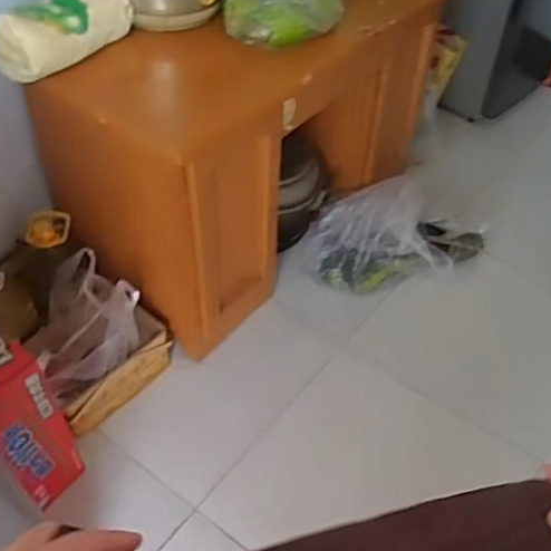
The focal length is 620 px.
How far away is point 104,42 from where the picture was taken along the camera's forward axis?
1.296 m

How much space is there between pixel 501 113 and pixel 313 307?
143.1 cm

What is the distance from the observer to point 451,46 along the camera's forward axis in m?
2.428

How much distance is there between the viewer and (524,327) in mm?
2000

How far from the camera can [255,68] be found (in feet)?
4.450

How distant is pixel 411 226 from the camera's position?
1820 millimetres

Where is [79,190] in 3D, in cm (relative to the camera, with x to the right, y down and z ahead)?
(-47.2, -20.7, 156.2)

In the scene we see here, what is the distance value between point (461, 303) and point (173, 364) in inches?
34.87

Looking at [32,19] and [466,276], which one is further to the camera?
[466,276]

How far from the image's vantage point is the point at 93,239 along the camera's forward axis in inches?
63.89

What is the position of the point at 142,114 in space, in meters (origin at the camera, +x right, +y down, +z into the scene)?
(-0.303, -0.370, 1.466)

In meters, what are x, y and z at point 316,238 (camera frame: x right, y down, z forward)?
(0.126, -0.114, 1.905)

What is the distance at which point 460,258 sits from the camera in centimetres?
199.0

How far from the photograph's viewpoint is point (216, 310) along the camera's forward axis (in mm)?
1598

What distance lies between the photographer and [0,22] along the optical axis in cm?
118.0

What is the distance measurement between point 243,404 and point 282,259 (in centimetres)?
46.5

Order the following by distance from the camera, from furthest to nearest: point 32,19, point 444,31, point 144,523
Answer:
point 444,31, point 144,523, point 32,19

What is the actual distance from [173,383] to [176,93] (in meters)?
0.735

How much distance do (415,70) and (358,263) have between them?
26.33 inches

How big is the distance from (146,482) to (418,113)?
4.751ft

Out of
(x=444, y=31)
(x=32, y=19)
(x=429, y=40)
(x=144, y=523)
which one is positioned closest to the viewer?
(x=32, y=19)

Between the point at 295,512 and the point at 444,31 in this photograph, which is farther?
the point at 444,31

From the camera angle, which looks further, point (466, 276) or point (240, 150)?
point (466, 276)
